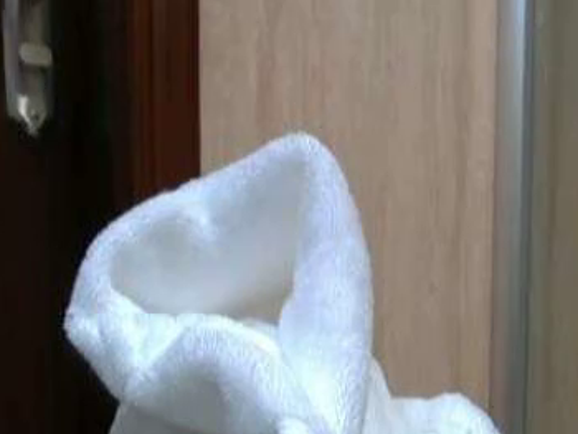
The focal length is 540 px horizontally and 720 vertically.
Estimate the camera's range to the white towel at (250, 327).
21.1 centimeters.
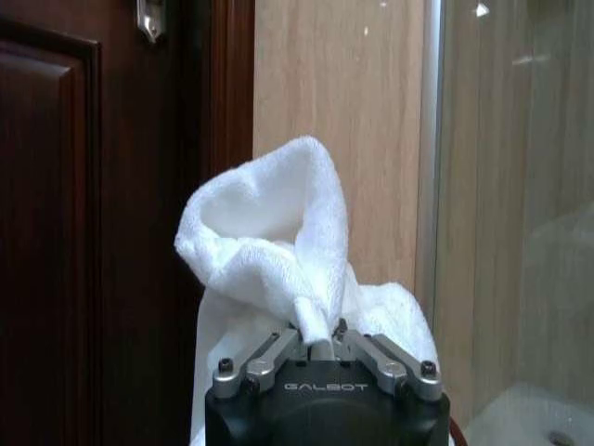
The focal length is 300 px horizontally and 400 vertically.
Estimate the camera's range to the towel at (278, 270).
19.6 centimeters.
